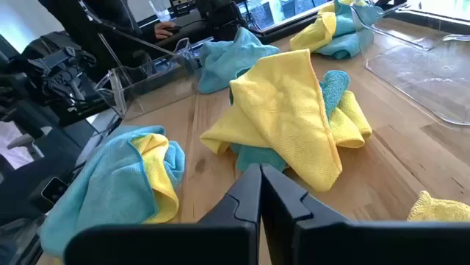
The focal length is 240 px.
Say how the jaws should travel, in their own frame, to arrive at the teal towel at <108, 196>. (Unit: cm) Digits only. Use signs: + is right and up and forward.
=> [-17.1, -11.6, 14.6]
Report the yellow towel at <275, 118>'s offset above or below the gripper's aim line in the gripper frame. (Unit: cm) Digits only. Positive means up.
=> -2.9
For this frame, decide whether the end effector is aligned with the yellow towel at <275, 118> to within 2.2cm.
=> no
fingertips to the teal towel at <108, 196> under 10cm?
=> no
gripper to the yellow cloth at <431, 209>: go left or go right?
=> right
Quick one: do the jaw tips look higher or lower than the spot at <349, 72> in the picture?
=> lower
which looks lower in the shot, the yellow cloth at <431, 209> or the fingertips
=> the yellow cloth at <431, 209>
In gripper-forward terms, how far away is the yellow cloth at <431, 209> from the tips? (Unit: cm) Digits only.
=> 5.9
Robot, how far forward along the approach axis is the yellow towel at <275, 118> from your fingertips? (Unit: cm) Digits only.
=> 18.3
